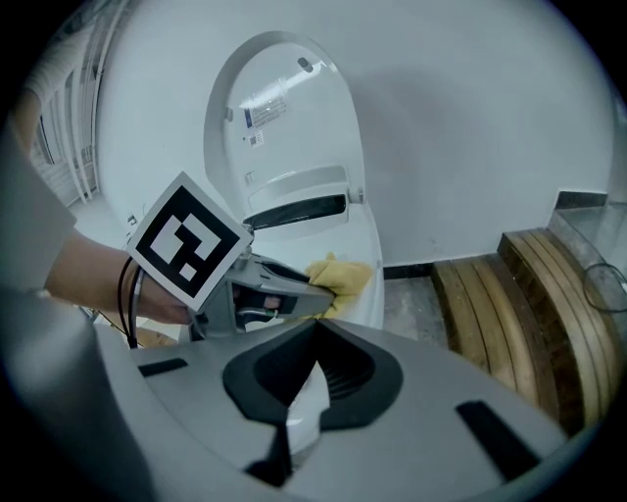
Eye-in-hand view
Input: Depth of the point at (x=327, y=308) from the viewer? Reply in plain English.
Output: Relative to the camera, the point at (x=327, y=308) sits at a depth of 17 cm.
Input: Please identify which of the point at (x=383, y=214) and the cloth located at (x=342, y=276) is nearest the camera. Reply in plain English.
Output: Of the point at (x=383, y=214) and the cloth located at (x=342, y=276), the camera is closer to the cloth located at (x=342, y=276).
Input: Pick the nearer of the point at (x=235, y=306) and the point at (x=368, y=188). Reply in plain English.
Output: When the point at (x=235, y=306) and the point at (x=368, y=188) are compared by distance to the camera, the closer is the point at (x=235, y=306).
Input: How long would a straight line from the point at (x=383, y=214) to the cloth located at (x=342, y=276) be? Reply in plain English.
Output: The point at (x=383, y=214) and the cloth located at (x=342, y=276) are 43 cm apart.
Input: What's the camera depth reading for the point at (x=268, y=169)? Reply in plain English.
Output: The distance from the camera to the point at (x=268, y=169) is 36 cm.
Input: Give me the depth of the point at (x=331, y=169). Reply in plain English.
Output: The image puts the point at (x=331, y=169) at a depth of 31 cm.
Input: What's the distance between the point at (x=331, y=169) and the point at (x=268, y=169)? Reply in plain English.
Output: The estimated distance from the point at (x=268, y=169) to the point at (x=331, y=169) is 17 cm.
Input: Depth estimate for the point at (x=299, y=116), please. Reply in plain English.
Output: From the lens, the point at (x=299, y=116) is about 28 cm away.
